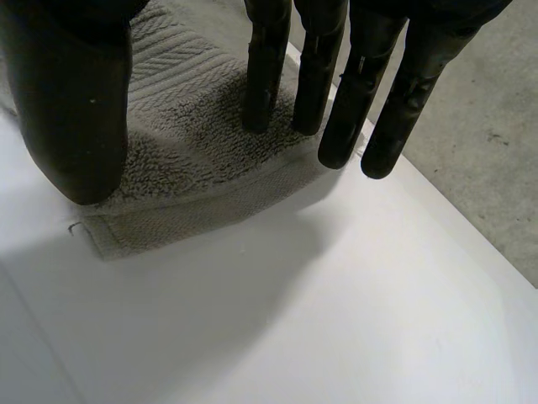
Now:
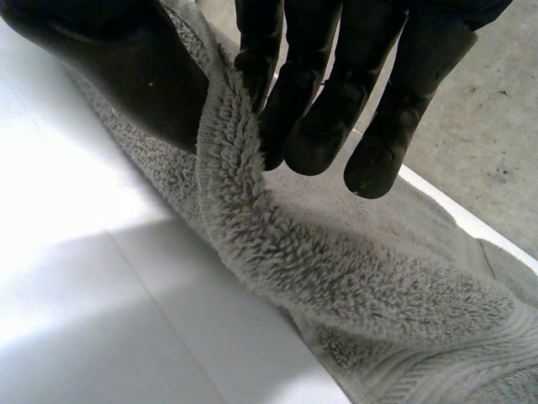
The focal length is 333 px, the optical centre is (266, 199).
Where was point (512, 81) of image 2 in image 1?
out of view
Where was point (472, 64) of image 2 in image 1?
out of view
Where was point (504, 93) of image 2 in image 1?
out of view
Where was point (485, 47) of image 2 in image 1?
out of view
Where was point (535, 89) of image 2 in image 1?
out of view
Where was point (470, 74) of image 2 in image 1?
out of view
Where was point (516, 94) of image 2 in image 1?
out of view
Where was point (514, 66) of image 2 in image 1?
out of view
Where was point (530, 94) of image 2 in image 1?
out of view
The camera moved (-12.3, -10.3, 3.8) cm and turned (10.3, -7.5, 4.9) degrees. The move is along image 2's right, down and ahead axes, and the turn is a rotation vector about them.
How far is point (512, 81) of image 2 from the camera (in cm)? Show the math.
Match in image 1: out of view, so can't triangulate
Depth ≈ 48.0 cm
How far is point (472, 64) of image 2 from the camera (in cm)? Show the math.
Match in image 1: out of view, so can't triangulate
Depth ≈ 50.6 cm
